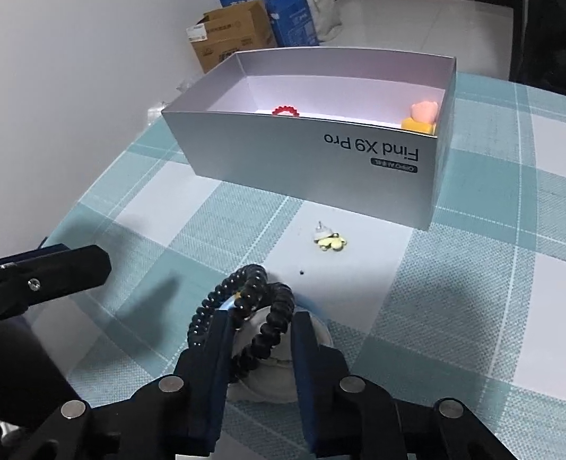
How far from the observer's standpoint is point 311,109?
0.264 metres

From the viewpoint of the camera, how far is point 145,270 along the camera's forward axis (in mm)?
204

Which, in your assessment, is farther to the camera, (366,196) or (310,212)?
(310,212)

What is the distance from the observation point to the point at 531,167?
17.4 centimetres

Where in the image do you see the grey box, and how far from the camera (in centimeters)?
[307, 149], 16.9 centimeters

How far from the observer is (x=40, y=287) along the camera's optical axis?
100mm

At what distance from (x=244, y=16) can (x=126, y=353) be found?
1.086 m

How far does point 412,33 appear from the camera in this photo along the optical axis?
4.246 ft

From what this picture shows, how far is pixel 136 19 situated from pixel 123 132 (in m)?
0.408

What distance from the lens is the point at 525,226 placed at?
151 millimetres

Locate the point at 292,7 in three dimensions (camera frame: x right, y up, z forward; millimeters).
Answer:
(53, 905, 1112)

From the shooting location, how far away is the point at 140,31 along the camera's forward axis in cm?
89.7

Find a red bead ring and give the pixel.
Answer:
(286, 110)

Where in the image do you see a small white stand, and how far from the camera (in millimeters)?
(281, 380), 117 millimeters

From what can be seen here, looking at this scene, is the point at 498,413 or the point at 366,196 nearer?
the point at 498,413

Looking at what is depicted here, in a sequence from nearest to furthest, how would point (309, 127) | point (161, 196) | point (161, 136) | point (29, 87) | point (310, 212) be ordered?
point (309, 127)
point (310, 212)
point (161, 196)
point (161, 136)
point (29, 87)

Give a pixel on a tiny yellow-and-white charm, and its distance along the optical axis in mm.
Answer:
(330,241), 175 mm

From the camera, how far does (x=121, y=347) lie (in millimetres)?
169

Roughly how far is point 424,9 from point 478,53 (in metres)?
0.712

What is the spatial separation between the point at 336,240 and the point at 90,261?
0.401ft

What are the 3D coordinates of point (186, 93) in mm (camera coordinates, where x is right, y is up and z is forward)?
(-72, 104, 225)
